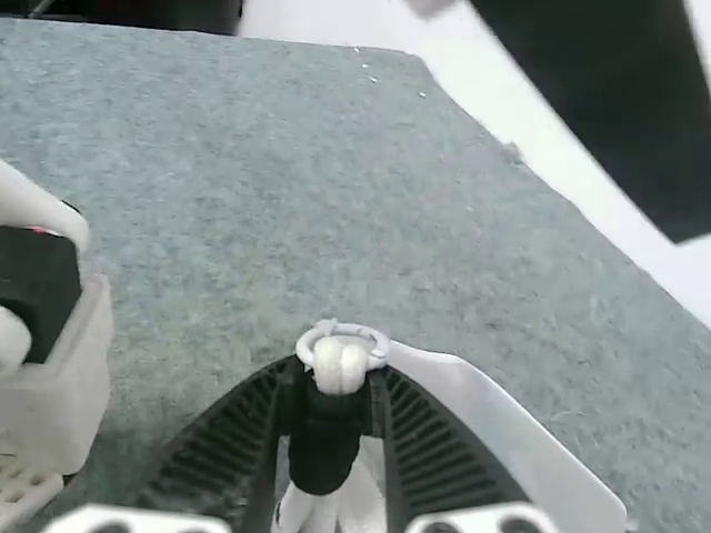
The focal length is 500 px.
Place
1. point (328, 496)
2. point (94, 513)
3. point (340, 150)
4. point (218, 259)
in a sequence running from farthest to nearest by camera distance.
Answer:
point (340, 150)
point (218, 259)
point (328, 496)
point (94, 513)

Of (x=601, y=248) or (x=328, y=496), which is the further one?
(x=601, y=248)

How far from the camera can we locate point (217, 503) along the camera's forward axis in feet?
0.264

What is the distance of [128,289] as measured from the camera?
0.301 metres

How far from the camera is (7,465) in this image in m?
0.200

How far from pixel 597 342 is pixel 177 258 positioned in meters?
0.304

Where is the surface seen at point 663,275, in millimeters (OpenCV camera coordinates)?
(283, 8, 476)

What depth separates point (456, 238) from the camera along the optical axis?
422 mm

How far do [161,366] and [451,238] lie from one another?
0.813 feet

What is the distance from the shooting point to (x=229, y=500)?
0.081 meters

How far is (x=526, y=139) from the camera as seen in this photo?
0.582 metres

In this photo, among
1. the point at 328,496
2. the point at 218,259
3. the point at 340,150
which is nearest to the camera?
the point at 328,496

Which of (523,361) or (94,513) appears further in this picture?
(523,361)

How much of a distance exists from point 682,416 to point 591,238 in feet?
0.639

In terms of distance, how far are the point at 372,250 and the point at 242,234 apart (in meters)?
0.096

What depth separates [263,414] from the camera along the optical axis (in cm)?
10.5

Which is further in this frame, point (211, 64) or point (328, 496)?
point (211, 64)

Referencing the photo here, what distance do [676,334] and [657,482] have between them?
152 mm

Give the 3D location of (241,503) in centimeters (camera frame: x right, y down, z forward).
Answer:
(-2.0, 3.8, 8.1)

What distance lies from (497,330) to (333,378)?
0.253 metres

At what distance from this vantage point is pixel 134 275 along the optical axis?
30.9 centimetres

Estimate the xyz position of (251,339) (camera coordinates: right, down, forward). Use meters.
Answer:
(-0.068, 0.043, 0.300)

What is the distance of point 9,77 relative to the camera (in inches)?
16.20
